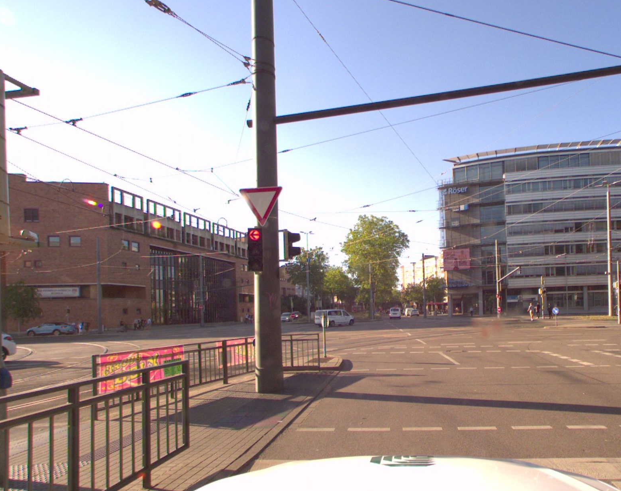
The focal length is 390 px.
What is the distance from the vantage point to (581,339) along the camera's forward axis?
1511 centimetres

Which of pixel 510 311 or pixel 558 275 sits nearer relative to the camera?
pixel 558 275

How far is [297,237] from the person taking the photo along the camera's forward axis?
26.1 feet

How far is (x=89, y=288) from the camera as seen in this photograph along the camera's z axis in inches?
2395

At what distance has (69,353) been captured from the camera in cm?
2078

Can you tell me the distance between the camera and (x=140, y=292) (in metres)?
66.8

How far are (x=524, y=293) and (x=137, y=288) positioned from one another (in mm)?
60286

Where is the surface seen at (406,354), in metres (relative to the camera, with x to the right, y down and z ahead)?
(3.32, 3.66, 12.75)

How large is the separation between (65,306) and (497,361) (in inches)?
2477

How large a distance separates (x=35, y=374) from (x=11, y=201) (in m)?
11.9

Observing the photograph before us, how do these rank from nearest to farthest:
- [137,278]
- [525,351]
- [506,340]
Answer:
[525,351], [506,340], [137,278]

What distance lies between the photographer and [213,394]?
301 inches

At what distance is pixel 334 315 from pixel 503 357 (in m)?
31.2

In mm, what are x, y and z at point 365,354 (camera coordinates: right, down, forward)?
(1965, 3754, 13339)

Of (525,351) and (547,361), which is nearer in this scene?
(547,361)

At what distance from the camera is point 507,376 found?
758 centimetres

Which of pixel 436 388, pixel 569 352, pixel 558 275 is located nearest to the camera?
pixel 436 388

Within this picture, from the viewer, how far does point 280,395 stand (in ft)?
23.5

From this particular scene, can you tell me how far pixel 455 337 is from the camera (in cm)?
1845

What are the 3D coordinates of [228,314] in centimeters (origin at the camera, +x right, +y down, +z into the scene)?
(-1547, 1370, 8210)

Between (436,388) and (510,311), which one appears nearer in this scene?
(436,388)

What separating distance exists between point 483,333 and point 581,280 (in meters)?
41.9

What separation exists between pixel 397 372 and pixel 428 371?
782mm
